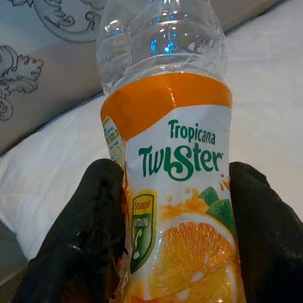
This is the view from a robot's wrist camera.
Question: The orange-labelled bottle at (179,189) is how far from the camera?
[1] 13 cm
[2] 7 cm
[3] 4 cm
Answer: 2

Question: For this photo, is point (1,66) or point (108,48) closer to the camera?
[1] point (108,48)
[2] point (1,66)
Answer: 1

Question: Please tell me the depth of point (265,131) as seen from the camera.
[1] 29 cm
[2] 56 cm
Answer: 1

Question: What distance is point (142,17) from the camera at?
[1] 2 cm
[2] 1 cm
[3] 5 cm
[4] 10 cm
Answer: 4

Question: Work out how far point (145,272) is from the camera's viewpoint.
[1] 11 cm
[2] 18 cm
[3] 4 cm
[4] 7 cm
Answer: 4

